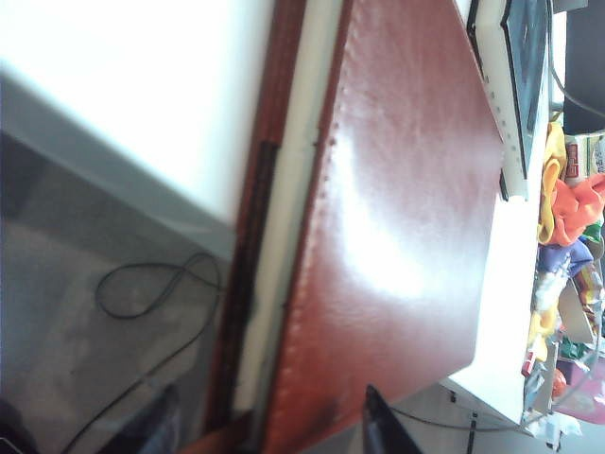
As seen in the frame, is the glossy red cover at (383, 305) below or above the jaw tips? In the frame, the glossy red cover at (383, 305) is above the jaw tips.
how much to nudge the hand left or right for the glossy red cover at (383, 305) The lateral move that lines the hand up with the glossy red cover at (383, 305) is 3.0cm to the right.
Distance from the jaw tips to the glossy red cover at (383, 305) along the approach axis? Moving straight along its axis, the tool tip reaches the level of the glossy red cover at (383, 305) after 3.6cm.
